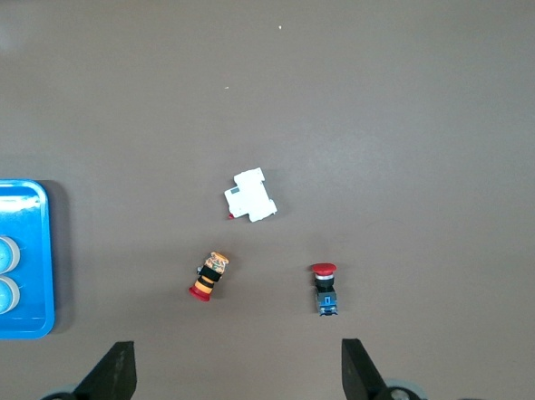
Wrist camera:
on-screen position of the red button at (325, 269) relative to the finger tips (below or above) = above
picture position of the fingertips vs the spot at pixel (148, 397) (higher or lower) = higher
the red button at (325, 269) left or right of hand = right
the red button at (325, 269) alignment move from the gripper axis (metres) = 0.11 right / 0.06 down
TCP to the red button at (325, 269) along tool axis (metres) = 0.38
